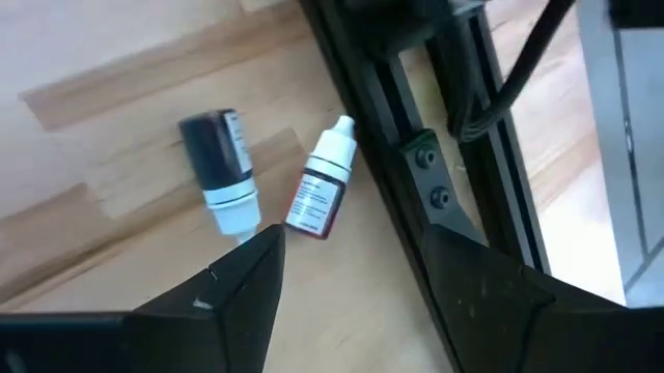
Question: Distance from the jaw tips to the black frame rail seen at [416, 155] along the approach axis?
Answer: roughly 0.037 meters

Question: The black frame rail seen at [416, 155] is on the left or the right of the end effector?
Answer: right

